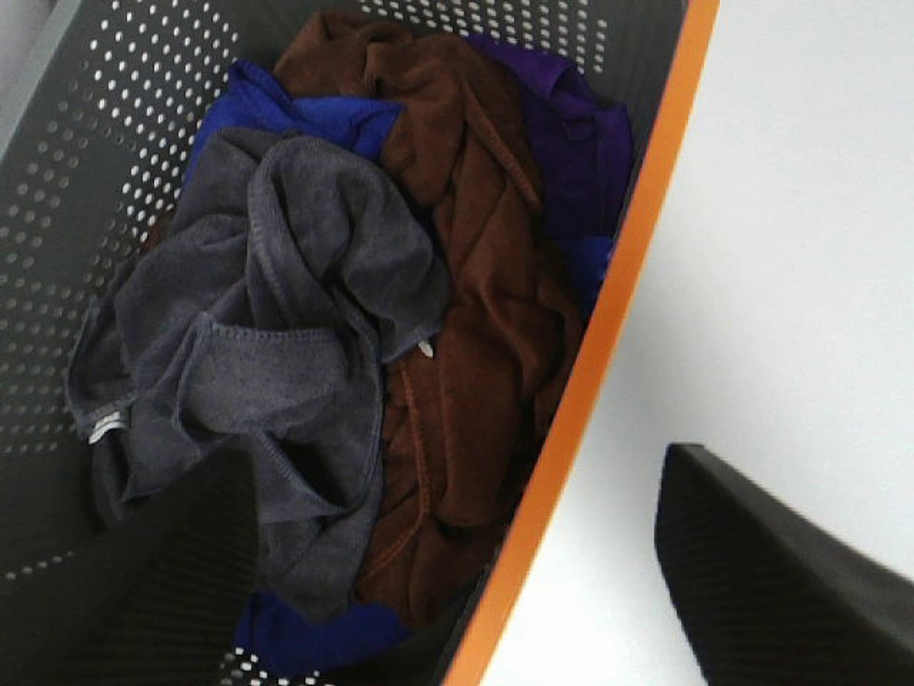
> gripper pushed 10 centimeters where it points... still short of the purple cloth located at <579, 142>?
yes
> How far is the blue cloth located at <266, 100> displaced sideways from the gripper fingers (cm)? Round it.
left by 10 centimeters
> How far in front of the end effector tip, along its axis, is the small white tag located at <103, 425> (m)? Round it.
0.23 meters
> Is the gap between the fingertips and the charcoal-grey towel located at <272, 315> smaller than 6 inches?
no
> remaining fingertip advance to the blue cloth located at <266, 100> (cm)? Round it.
29 centimeters
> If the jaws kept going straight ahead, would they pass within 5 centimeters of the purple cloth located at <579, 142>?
no
